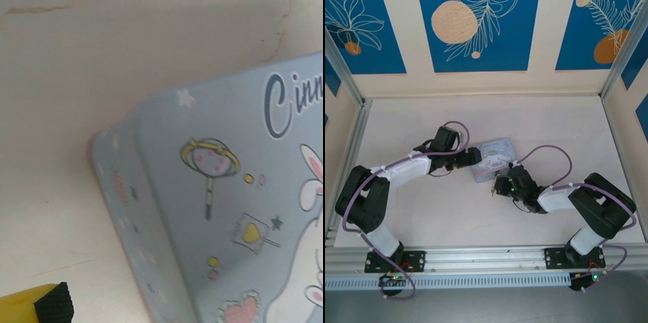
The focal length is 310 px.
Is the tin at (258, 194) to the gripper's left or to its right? right
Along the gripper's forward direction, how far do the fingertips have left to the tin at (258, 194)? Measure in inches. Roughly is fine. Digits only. 1
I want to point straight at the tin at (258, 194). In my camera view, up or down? up
